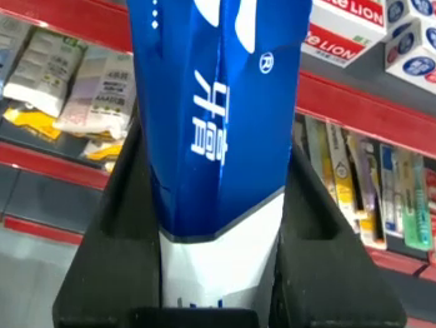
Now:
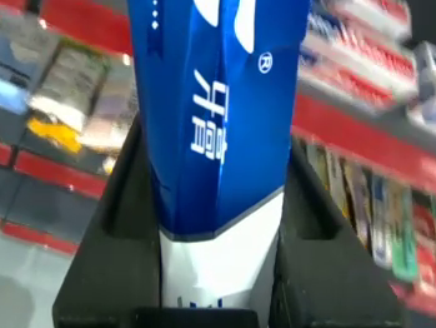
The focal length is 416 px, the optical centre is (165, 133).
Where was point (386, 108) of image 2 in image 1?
[361, 63]
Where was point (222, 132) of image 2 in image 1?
moved
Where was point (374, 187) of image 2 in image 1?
[382, 156]
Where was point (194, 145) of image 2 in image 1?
moved
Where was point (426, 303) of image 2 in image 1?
out of view
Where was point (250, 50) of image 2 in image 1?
on the gripper
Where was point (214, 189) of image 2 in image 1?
on the gripper
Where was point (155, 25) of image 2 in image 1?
on the gripper
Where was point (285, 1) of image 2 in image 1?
on the gripper
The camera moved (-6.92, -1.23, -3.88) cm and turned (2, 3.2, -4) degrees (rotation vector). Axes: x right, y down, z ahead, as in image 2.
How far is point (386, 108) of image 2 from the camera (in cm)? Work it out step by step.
Match in image 1: (361, 63)
Lens distortion: small
Without the rotation = (361, 63) rotated by (-2, -3.2, 4) degrees = (336, 92)
Disparity in x = 336 - 386 = -50 px
Pixels from centre = 336 - 165 = 171 px
Depth = (focal length × move right - pixels from centre × move ahead) / disparity = (416 × (-6.92) - 171 × (-3.88)) / (-50) = (-2878.72 - (-663.48)) / (-50) = -2215.24 / (-50) = 44.3 cm
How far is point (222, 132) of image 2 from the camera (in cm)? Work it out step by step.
Match in image 1: it moved, so can't triangulate
Depth ≈ 6.4 cm
